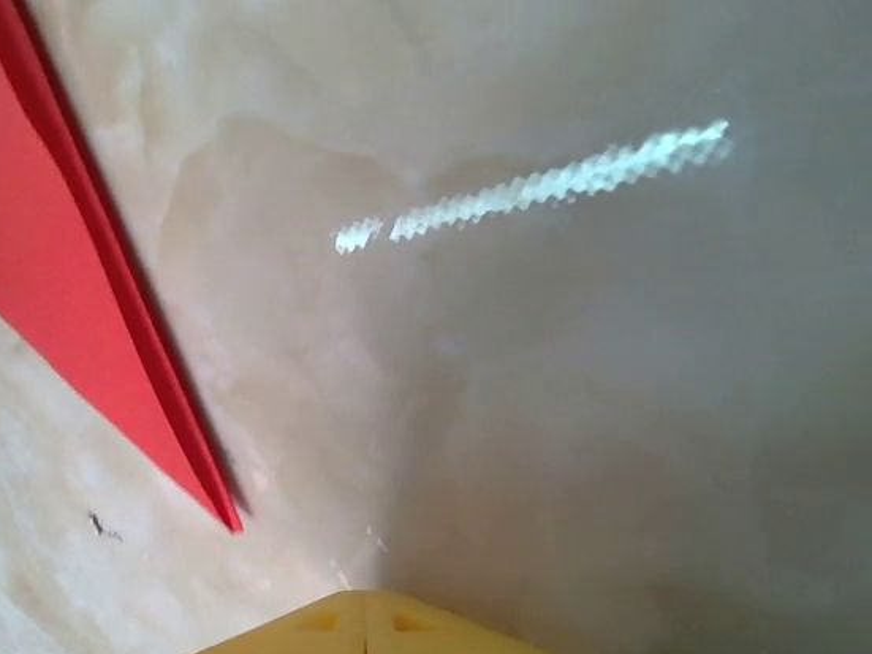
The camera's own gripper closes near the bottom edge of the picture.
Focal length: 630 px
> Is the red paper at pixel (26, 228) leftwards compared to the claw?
yes
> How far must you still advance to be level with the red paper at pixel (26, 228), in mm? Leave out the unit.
43
